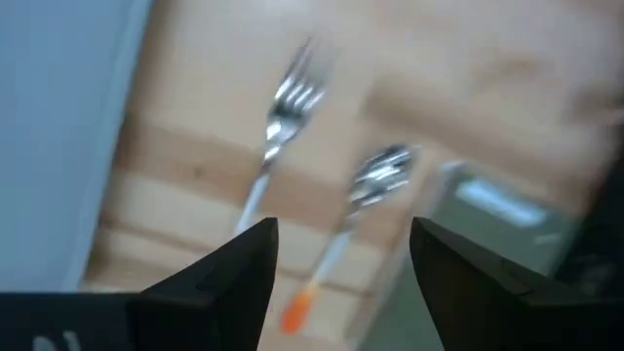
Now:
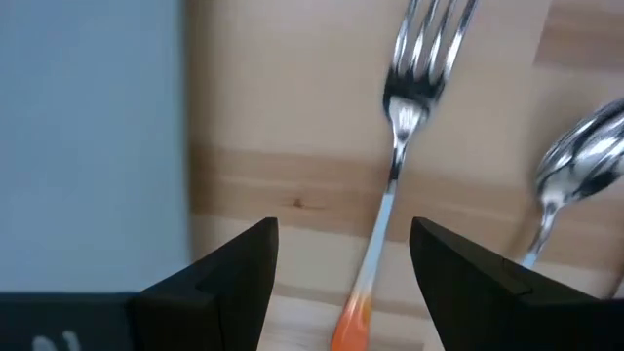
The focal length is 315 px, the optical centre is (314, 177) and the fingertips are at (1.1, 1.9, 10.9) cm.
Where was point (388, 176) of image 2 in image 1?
[261, 166]
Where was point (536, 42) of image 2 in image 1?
[362, 104]
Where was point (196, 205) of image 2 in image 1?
[117, 164]
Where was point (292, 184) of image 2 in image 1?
[195, 160]
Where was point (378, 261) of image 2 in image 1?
[246, 227]
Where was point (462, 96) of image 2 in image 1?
[318, 125]
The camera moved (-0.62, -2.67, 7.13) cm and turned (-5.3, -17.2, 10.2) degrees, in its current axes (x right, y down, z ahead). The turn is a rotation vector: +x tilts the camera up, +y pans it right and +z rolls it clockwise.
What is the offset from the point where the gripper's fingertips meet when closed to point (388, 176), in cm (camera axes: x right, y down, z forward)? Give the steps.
In image 1: (261, 166)
Lens distortion: small
Without the rotation = (261, 166) rotated by (5.3, 17.2, -10.2) degrees = (352, 138)
Shift in y = 138 - 176 = -38 px
Pixels from centre = 138 - 177 = -39 px
Depth = (focal length * move down - pixels from centre * move ahead) / shift = (315 * (-2.67) - (-39) * 7.13) / (-38) = (-841.05 - (-278.07)) / (-38) = -562.98 / (-38) = 14.8 cm
Right of the camera = (x - centre x) * depth / focal length = (388 - 314) * 14.8 / 315 = 3.5 cm
Down from the camera = (y - centre y) * depth / focal length = (176 - 177) * 14.8 / 315 = 0.0 cm
From the fingertips = (right, down, depth) - fingertips = (3.5, 0.0, 14.8) - (1.1, 1.9, 10.9) = (2.4, -1.9, 3.9) cm
If I closed now, would that point be between the fingertips? no
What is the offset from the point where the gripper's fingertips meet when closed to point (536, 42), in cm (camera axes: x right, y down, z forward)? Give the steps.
In image 1: (362, 104)
Lens distortion: small
Without the rotation = (362, 104) rotated by (5.3, 17.2, -10.2) degrees = (450, 47)
Shift in x = 450 - 536 = -86 px
Pixels from centre = 450 - 314 = 136 px
Depth = (focal length * move right - pixels from centre * move ahead) / shift = (315 * (-0.62) - 136 * 7.13) / (-86) = (-195.3 - 969.68) / (-86) = -1164.98 / (-86) = 13.5 cm
Right of the camera = (x - centre x) * depth / focal length = (536 - 314) * 13.5 / 315 = 9.5 cm
Down from the camera = (y - centre y) * depth / focal length = (42 - 177) * 13.5 / 315 = -5.8 cm
From the fingertips = (right, down, depth) - fingertips = (9.5, -5.8, 13.5) - (1.1, 1.9, 10.9) = (8.4, -7.7, 2.6) cm
If I closed now, would that point be between the fingertips? no
